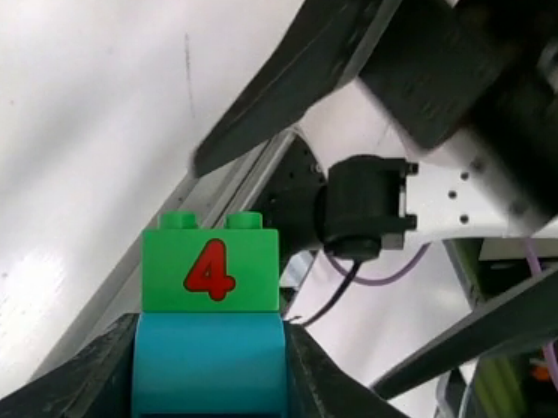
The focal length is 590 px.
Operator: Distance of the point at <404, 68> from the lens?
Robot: Approximately 20.8 cm.
